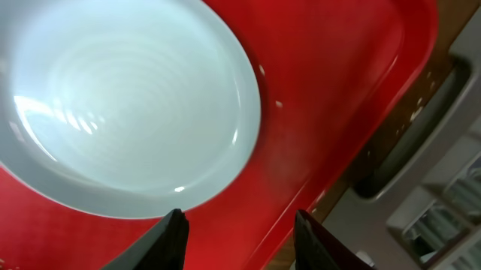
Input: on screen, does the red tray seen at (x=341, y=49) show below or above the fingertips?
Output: above
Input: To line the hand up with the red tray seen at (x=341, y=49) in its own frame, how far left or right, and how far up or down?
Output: right: 7.6 cm, up: 5.0 cm
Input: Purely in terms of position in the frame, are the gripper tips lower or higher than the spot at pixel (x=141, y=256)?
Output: higher
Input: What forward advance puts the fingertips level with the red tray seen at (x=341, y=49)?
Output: 12.2 cm
